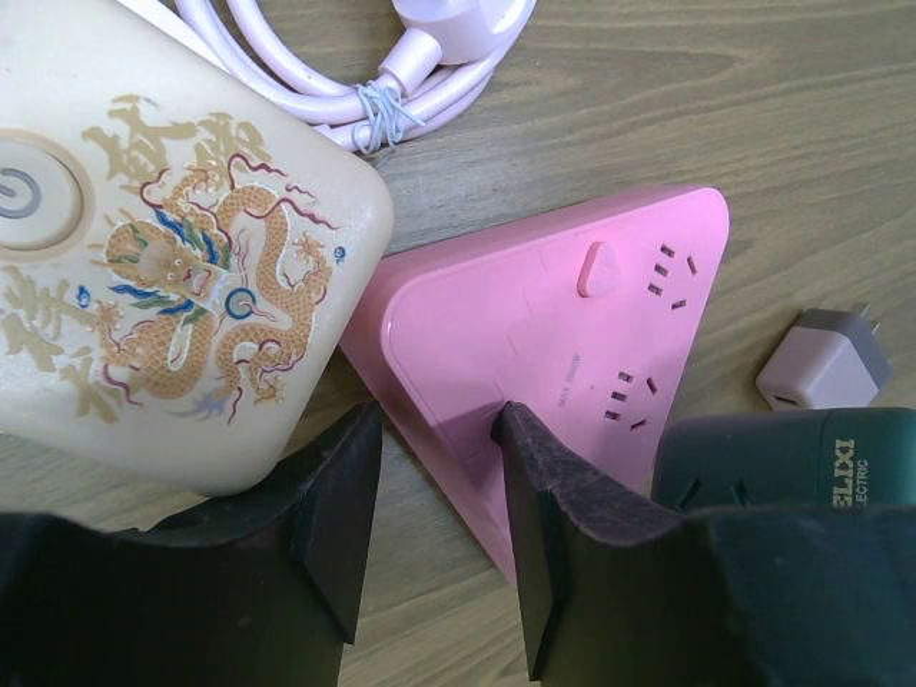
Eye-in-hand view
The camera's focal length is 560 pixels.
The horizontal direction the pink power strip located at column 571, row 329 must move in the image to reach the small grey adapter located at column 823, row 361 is right.
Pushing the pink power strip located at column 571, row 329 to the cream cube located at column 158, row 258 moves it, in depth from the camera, closer
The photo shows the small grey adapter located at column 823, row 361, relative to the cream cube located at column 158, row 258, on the right.
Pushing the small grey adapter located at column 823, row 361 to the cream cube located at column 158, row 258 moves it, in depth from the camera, closer
